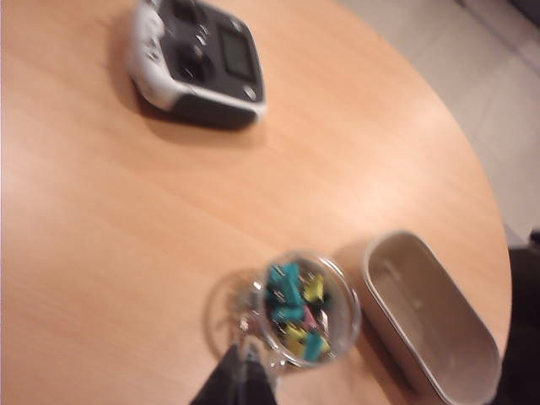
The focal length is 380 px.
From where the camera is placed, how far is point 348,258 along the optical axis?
1.475 ft

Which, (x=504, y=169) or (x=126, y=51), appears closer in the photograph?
(x=126, y=51)

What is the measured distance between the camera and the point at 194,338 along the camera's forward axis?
0.330m

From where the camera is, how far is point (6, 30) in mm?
396

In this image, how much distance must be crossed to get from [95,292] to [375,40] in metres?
0.667

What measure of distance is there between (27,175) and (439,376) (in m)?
0.454

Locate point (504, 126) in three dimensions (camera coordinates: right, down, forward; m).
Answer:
(1.372, -0.467, 2.320)

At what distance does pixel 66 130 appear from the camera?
1.219 feet

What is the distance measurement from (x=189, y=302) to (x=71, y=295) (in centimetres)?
9.4

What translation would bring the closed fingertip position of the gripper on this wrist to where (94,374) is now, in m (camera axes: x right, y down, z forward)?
(-0.127, 0.089, 0.191)

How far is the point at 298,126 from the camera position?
52.3 cm

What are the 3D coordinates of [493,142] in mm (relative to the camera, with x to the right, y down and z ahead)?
(1211, -345, 2159)

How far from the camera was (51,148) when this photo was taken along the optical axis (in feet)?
1.168

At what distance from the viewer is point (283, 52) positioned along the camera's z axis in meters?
0.590

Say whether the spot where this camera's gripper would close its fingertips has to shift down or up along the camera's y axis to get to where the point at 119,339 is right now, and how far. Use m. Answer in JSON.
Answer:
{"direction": "down", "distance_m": 0.070}

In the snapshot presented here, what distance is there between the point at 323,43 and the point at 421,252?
40.1cm

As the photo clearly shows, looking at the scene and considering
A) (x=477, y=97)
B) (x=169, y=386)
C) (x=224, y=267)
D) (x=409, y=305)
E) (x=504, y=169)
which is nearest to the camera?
(x=169, y=386)

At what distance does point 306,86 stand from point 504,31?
10.915 ft

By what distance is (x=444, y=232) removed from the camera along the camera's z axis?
55.0 centimetres

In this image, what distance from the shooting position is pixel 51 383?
271 mm

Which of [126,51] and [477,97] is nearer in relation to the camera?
[126,51]

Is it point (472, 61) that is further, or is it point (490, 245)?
point (472, 61)

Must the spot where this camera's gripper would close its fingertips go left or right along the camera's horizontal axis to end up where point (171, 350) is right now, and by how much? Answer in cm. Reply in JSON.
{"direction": "left", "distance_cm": 7.8}

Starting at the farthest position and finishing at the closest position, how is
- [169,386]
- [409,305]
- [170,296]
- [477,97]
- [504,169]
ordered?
[477,97] > [504,169] > [409,305] > [170,296] > [169,386]

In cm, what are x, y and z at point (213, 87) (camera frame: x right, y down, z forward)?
(-6.9, -12.6, 41.5)

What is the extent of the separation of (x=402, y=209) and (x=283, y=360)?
12.06 inches

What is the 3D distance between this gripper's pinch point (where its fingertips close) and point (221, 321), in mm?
265
